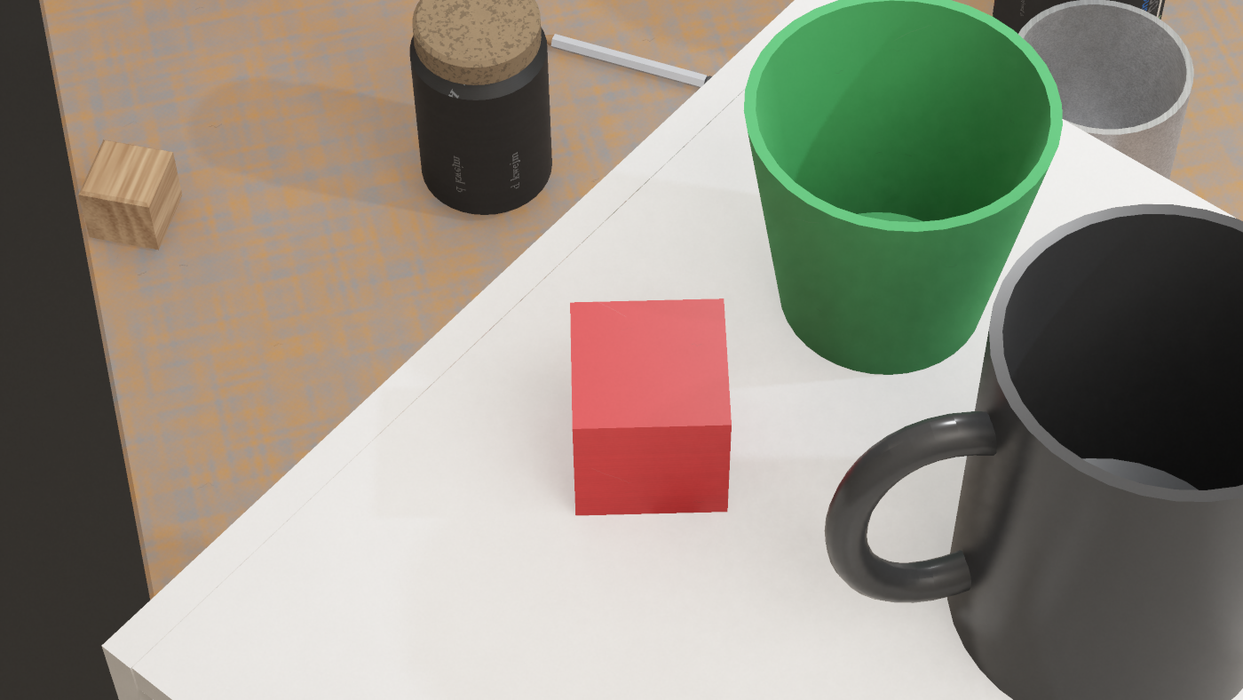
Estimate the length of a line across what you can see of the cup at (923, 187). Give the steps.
True size ≈ 7.0 cm
Edges: (758, 187), (1040, 187)
Size in the image = 1040 - 758 = 282 px
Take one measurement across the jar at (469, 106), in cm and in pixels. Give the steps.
True size ≈ 5.8 cm
Edges: (415, 109), (548, 103)
Size in the image = √((548 - 415)² + (109 - 103)²) = 133 px
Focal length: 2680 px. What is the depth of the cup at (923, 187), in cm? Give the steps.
Distance = focal length × true size / size in the image = 2680 × 7.0 / 282 = 66.5 cm
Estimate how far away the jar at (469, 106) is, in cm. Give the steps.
Distance = focal length × true size / size in the image = 2680 × 5.8 / 133 = 116.9 cm
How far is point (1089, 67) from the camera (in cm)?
118.7
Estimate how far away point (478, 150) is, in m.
1.180
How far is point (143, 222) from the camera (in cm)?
119.6
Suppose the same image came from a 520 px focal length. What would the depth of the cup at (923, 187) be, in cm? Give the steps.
Distance = focal length × true size / size in the image = 520 × 7.0 / 282 = 12.9 cm
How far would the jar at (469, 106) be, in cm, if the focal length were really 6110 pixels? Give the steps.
Distance = focal length × true size / size in the image = 6110 × 5.8 / 133 = 266.5 cm
